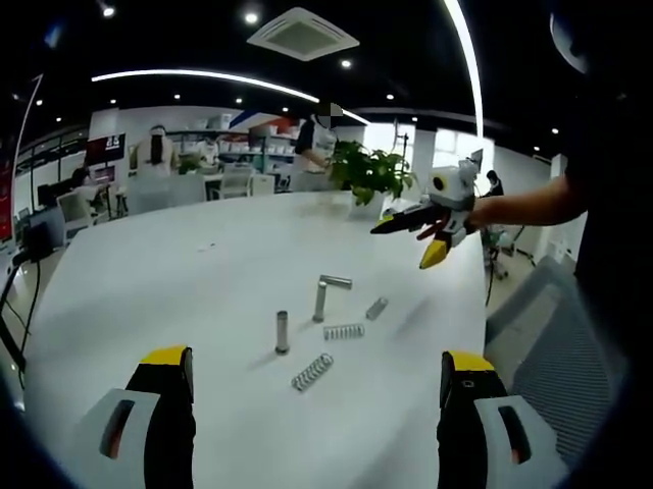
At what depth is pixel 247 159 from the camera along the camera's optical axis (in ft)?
13.834

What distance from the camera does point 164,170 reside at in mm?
1678

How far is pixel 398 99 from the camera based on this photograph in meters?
3.808

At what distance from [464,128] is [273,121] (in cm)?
478.6

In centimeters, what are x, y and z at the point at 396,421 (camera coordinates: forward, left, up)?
(15.0, -6.9, -15.9)

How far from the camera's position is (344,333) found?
0.875 ft

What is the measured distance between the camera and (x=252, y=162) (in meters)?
3.957

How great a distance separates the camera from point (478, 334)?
262 mm

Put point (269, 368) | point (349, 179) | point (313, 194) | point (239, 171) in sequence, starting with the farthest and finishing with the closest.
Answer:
point (239, 171), point (313, 194), point (349, 179), point (269, 368)

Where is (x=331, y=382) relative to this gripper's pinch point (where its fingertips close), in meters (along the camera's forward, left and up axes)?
(0.079, -0.005, -0.075)

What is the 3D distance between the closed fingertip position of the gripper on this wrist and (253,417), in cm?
11.4

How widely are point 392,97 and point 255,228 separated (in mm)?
5018

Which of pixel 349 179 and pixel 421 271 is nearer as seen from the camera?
pixel 421 271

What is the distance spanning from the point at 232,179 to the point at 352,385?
3.023 m

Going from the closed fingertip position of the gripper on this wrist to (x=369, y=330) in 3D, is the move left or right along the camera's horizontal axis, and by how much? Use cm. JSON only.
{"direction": "right", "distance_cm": 6.0}

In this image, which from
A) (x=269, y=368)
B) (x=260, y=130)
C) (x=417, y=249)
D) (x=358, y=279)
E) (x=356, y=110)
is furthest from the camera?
(x=356, y=110)

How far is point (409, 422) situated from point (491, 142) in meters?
5.782

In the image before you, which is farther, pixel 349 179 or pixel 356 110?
pixel 356 110

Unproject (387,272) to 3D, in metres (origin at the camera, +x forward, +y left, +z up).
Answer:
(0.447, -0.137, -0.041)

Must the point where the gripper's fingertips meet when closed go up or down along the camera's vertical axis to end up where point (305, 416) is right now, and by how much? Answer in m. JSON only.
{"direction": "down", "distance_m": 0.089}

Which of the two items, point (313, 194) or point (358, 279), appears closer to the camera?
point (358, 279)

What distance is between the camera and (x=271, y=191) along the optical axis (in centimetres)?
328.0

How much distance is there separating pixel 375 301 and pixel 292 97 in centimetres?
593.1

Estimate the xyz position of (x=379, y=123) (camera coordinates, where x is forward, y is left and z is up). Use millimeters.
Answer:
(4952, -1512, 3509)

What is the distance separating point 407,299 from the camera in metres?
0.355

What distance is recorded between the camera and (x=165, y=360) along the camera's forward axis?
0.073m

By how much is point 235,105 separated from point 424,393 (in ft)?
18.746
